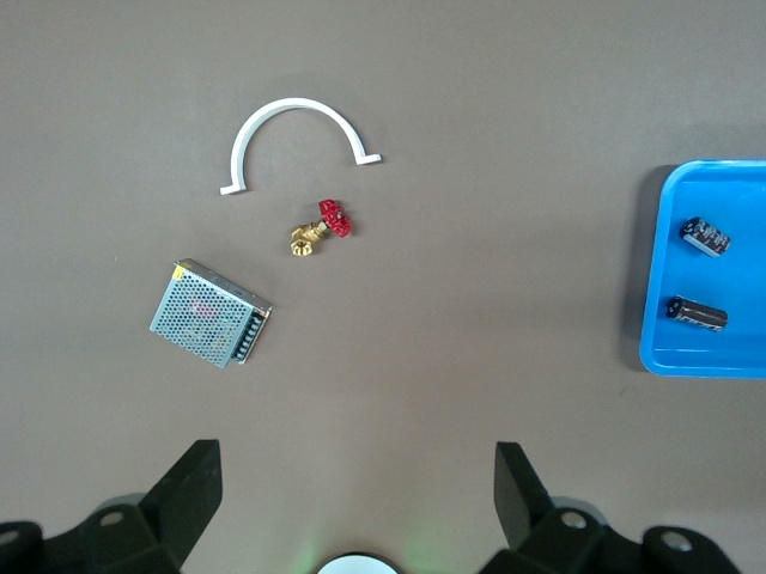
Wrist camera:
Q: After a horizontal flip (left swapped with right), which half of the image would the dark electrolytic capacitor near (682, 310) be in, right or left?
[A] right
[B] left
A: [B]
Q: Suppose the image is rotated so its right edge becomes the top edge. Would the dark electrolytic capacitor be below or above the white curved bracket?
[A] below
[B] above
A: [B]
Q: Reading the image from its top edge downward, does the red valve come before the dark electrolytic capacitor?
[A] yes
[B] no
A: [A]
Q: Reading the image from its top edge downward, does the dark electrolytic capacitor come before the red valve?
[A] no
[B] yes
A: [A]
